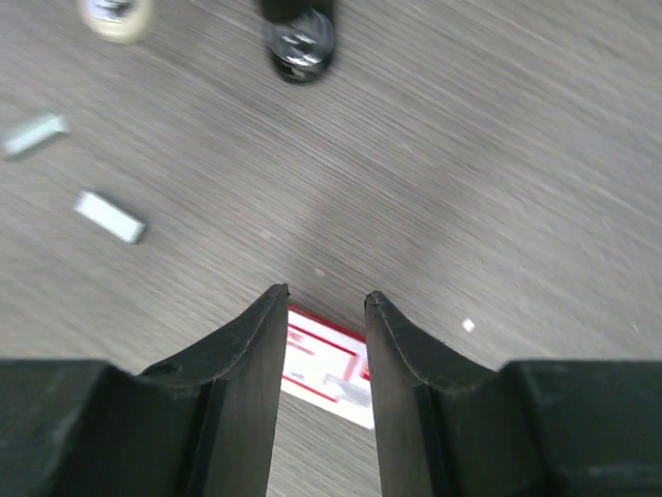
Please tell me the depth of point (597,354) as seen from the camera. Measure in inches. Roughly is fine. 8
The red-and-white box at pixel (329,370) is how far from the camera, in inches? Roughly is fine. 8
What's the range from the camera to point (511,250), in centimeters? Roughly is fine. 20
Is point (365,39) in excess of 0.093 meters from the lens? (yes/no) Yes
